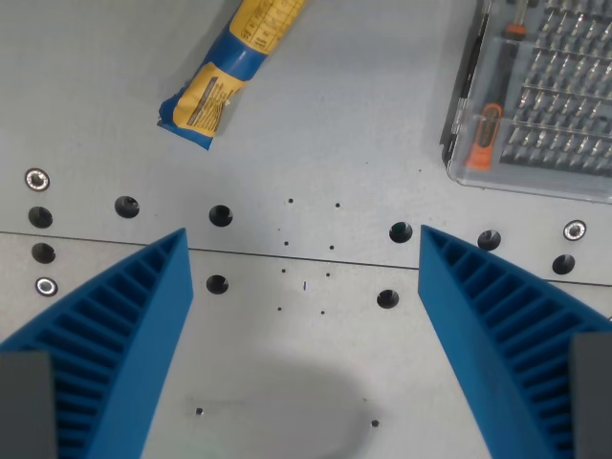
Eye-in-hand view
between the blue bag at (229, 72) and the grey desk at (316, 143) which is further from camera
grey desk
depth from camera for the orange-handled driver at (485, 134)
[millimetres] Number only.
405
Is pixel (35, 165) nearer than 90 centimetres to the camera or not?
Yes.
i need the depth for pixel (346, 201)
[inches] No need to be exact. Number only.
18
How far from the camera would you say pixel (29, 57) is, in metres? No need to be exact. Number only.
0.39
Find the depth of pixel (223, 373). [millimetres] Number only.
515
